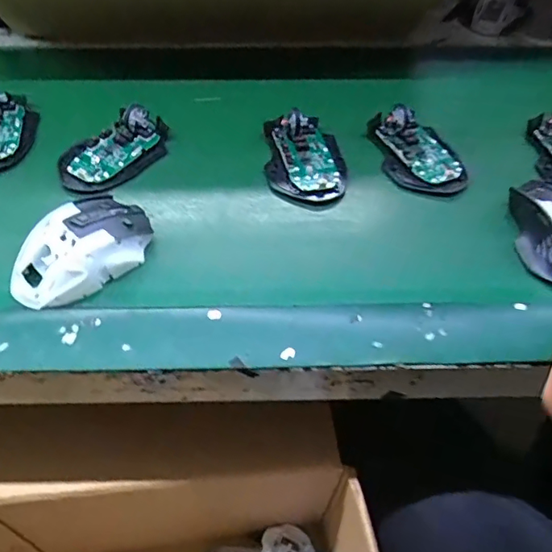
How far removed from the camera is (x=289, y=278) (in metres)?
0.410

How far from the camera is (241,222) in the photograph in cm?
45.0

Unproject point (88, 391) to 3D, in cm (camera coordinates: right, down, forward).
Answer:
(-13.6, 8.3, 36.6)

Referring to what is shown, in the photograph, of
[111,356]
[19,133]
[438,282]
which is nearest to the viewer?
[111,356]

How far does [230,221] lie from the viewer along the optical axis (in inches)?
17.72

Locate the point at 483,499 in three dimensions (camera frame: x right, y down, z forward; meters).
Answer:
(0.188, 0.202, 0.465)

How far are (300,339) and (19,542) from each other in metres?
0.379

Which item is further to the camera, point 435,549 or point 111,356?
point 435,549

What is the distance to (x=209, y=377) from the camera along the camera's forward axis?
0.363m

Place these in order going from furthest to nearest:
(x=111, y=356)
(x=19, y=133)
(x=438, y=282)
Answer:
(x=19, y=133)
(x=438, y=282)
(x=111, y=356)

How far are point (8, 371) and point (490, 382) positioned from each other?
0.342m

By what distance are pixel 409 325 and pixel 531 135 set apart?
11.29 inches

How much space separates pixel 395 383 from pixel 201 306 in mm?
155

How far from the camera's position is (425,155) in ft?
1.641

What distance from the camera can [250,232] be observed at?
439 mm

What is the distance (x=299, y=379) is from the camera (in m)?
0.372

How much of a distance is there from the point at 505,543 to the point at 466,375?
172mm

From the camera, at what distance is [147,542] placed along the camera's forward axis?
576 mm

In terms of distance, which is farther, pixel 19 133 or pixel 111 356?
pixel 19 133

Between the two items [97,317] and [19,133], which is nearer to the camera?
[97,317]

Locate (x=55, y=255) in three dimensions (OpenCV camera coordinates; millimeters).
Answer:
(-164, -15, 380)

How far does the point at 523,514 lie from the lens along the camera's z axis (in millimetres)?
458

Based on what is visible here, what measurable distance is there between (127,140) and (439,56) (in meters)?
0.399
